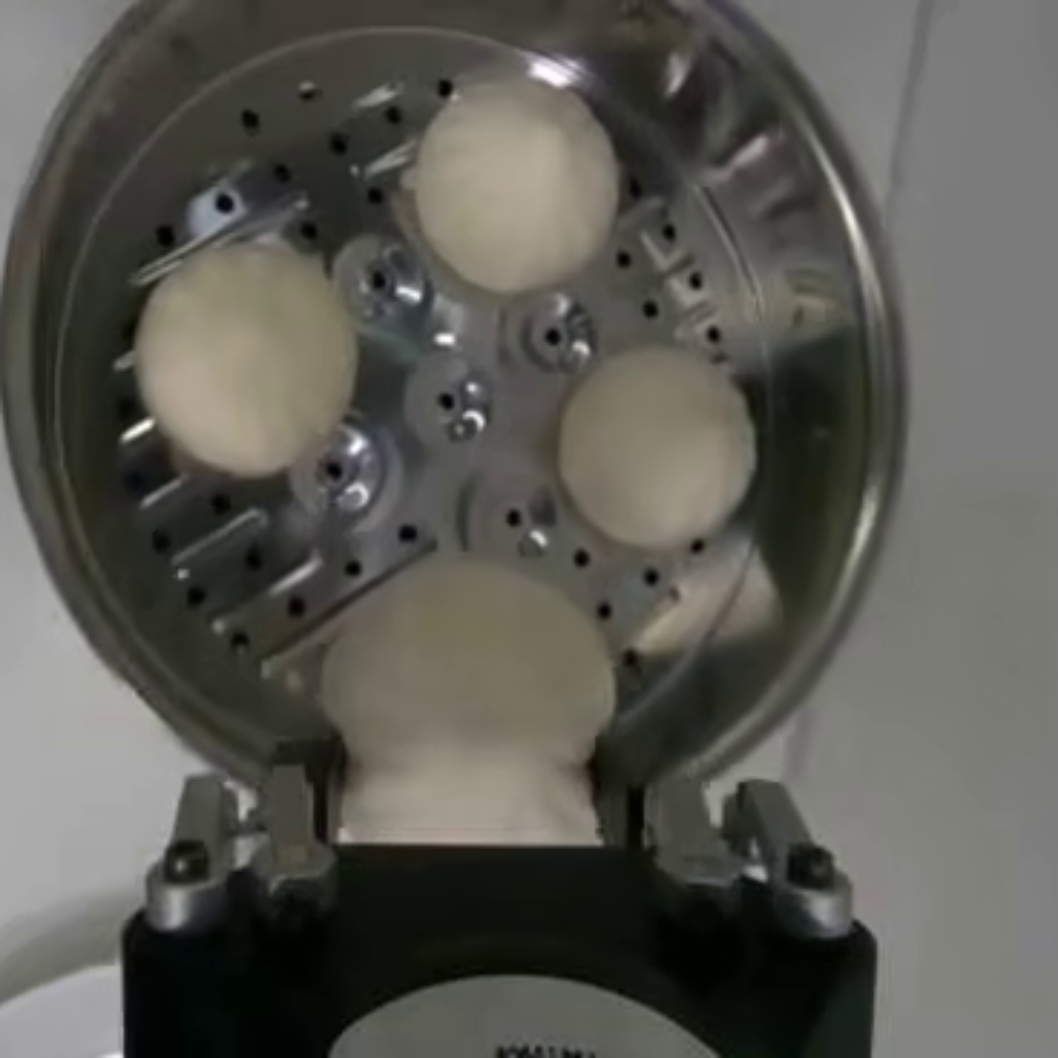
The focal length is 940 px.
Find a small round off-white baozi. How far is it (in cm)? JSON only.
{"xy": [248, 352], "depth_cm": 30.6}
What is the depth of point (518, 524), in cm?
36.8
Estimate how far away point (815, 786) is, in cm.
55.6
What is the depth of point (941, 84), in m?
0.595
